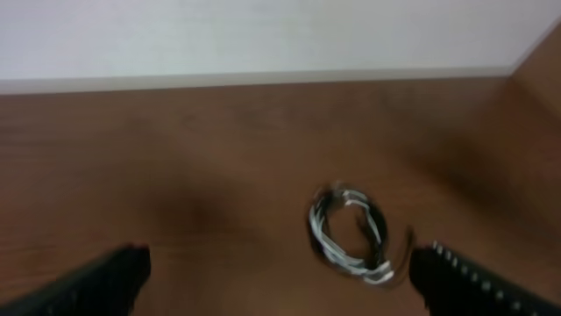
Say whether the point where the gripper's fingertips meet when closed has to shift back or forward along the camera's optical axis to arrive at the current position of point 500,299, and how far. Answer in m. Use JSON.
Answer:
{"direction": "back", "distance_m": 0.032}

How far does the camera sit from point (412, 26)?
0.64 metres

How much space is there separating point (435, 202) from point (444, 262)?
487 millimetres

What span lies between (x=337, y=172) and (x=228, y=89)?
0.28 meters

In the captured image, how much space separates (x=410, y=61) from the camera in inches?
28.78

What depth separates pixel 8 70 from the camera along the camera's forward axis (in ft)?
1.52

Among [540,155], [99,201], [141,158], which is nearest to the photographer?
[99,201]

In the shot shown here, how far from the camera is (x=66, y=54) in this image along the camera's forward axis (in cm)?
47.1

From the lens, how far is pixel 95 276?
7.3cm

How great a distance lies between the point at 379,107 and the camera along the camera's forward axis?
2.130 feet

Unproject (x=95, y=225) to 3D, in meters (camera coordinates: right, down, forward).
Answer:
(-0.248, 0.089, 0.374)

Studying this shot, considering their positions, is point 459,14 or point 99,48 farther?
point 459,14

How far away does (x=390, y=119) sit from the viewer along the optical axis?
0.63 m

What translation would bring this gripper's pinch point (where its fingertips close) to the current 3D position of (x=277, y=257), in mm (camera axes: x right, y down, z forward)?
(-6, 104, 301)

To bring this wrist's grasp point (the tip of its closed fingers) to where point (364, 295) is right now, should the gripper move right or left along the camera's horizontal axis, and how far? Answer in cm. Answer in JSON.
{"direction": "right", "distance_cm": 11.3}

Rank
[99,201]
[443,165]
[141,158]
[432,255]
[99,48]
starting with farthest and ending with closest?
[443,165] > [99,48] > [141,158] > [99,201] > [432,255]

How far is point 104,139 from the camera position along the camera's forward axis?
1.501 feet

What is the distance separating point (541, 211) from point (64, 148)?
856 millimetres

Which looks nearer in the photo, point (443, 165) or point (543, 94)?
point (443, 165)

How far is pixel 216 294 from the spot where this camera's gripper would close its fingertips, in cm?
30.3

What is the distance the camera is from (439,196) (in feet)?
1.71

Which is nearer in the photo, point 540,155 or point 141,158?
point 141,158

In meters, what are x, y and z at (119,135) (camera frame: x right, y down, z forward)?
(-0.269, -0.037, 0.466)

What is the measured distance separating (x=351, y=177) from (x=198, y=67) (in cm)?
36.4

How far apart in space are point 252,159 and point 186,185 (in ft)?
0.38

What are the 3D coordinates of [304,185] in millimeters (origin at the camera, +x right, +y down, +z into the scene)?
(37, 46, 479)

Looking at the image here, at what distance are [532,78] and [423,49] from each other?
41.9 centimetres
